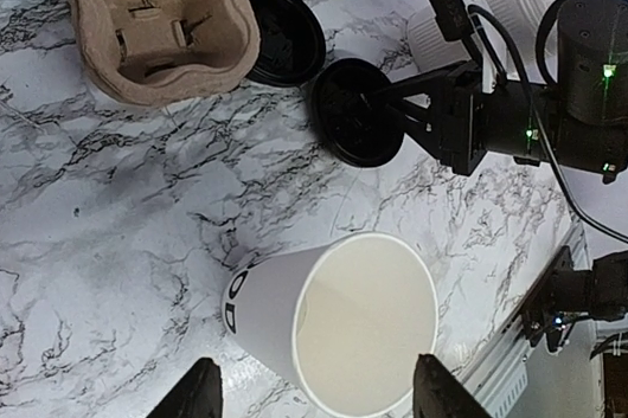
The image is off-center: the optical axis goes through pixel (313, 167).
I'm trying to figure out where the black lid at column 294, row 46 is compared to the tips of the gripper fingers. Can you give me x, y, z in centimeters? The axes follow the camera: x right, y up, z backward.
=> (-1.6, 14.9, -21.5)
Please provide the x, y, z coordinates, in centimeters, of the cup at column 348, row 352 in a frame centered at the closed fingertips of the gripper and aligned with the camera (x right, y up, z backward).
=> (1.9, -4.9, -11.2)
